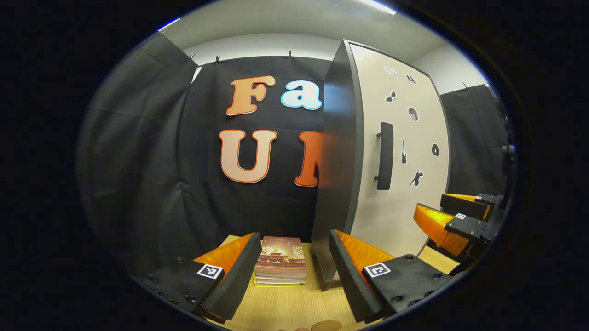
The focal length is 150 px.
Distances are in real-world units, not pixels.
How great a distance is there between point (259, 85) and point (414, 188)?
0.899m

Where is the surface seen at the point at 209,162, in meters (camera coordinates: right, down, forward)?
(-0.499, -0.039, 0.737)

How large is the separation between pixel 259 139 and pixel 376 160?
1.918 feet

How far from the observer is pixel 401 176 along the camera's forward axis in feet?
0.881

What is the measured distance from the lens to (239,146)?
722mm

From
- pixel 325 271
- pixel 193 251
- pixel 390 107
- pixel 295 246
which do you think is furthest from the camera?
pixel 193 251

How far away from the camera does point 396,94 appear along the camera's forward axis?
0.253 metres

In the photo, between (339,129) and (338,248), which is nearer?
(338,248)

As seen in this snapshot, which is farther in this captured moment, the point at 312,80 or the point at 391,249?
the point at 312,80

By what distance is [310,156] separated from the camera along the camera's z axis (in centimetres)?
71.1

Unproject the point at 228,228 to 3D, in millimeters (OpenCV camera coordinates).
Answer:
(-419, 413, 760)

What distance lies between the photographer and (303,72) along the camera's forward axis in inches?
29.04

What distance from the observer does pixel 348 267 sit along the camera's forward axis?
0.256 ft

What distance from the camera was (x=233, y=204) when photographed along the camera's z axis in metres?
0.747

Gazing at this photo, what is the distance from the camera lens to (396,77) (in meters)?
0.249

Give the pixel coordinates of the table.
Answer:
[294,305]

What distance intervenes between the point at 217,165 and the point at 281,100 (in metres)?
0.531

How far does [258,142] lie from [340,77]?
0.511m
